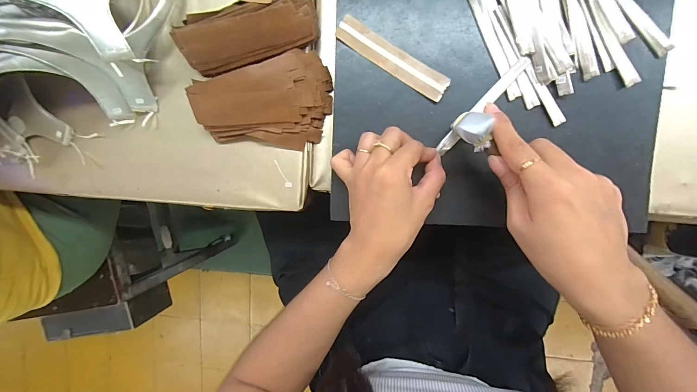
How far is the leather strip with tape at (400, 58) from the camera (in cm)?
31.0
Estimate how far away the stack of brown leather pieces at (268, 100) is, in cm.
32.9
